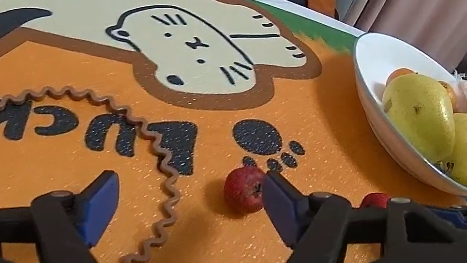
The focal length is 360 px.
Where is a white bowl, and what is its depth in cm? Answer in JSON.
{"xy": [380, 54], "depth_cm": 33.3}
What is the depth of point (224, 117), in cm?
24.7
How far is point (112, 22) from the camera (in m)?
0.289
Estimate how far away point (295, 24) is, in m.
0.384
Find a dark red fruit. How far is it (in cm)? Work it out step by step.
Pixel: (243, 183)
Edges: (241, 212), (246, 166)
Span in pixels = sqrt((246 - 241)**2 + (212 - 166)**2) = 46 px
True span ~ 2.5 cm
Distance = focal length * true span / span in pixels = 360 * 2.5 / 46 = 19.6 cm
